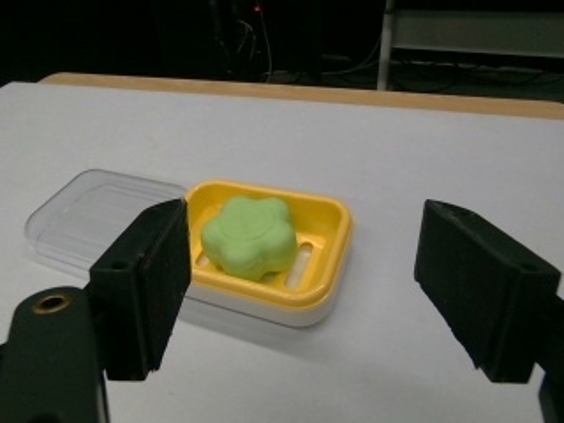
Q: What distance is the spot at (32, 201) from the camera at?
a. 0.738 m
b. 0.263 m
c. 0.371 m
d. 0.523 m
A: c
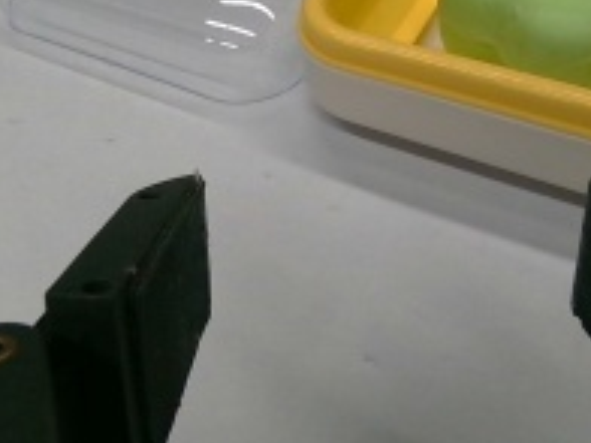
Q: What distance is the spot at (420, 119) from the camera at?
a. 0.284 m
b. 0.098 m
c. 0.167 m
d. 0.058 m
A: c
